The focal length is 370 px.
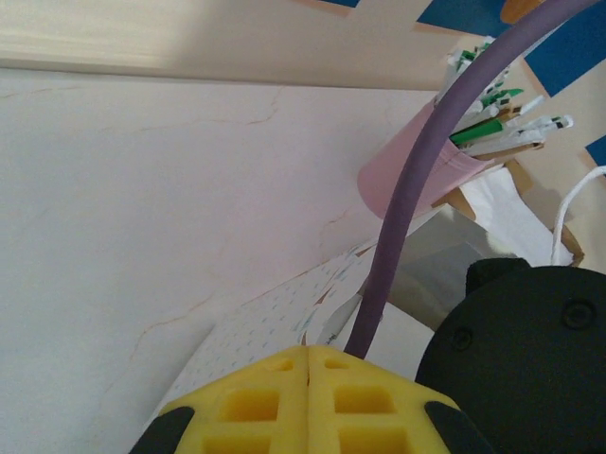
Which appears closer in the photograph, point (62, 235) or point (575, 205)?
point (62, 235)

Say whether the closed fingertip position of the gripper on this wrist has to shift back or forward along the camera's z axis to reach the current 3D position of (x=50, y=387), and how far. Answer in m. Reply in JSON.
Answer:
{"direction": "forward", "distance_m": 0.192}

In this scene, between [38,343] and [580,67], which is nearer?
[38,343]

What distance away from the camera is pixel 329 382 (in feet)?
0.234

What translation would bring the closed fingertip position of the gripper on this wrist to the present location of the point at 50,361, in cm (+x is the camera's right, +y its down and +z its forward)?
(-20.2, 7.3, 19.9)

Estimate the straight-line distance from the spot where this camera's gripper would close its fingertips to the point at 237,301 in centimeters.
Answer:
30.0

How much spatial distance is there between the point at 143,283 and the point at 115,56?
27.7 centimetres

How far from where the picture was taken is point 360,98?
0.634 meters

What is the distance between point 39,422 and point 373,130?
55.2cm

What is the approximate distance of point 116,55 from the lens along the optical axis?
0.434 m

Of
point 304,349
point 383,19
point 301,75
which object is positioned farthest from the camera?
point 301,75

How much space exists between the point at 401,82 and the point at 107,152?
541mm

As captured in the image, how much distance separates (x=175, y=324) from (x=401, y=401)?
31.8cm

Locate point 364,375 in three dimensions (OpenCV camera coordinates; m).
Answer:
(0.012, 0.030, 0.074)

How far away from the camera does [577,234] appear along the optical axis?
685 millimetres

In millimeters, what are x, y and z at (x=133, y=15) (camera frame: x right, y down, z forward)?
(-185, -229, 400)

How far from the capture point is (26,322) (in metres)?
0.297

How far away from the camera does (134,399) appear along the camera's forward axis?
0.306 m

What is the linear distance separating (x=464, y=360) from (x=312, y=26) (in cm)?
51.9

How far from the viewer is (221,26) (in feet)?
1.485

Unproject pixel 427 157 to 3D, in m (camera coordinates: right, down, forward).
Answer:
(0.029, -0.016, 0.087)

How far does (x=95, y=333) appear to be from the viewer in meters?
0.314

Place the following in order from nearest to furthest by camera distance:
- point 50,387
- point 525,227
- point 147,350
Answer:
point 50,387, point 147,350, point 525,227

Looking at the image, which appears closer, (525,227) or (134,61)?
(134,61)

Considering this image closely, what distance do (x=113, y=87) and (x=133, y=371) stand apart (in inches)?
12.46

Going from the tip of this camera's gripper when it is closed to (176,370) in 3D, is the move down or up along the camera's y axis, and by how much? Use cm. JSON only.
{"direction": "down", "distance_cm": 9.3}

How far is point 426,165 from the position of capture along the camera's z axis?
0.088 m
